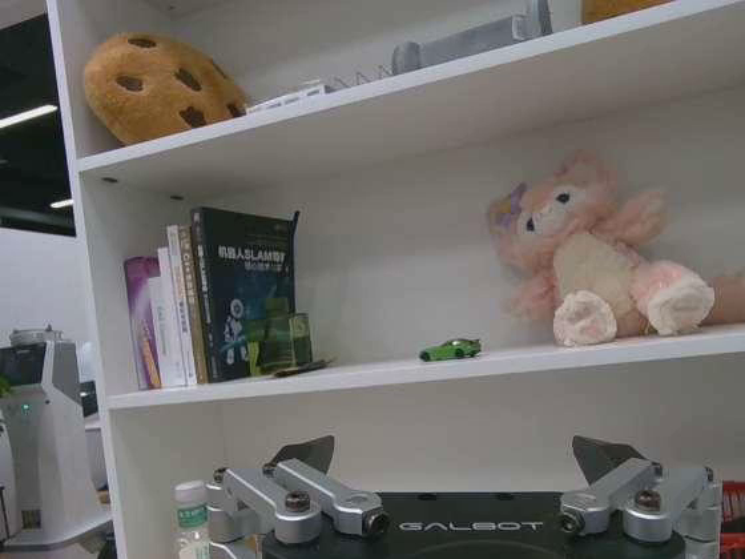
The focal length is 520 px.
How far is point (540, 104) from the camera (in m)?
0.70
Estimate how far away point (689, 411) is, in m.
0.76
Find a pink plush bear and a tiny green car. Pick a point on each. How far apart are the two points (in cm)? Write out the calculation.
Pink plush bear: pixel (563, 232), depth ≈ 69.6 cm
Tiny green car: pixel (456, 349), depth ≈ 65.0 cm
Difference across the image ≈ 21.2 cm
Depth difference = 69.6 - 65.0 = 4.6 cm
Distance = sqrt(difference across the image^2 + depth difference^2) = sqrt(21.2^2 + 4.6^2) = 21.7 cm
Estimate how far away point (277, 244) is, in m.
0.89
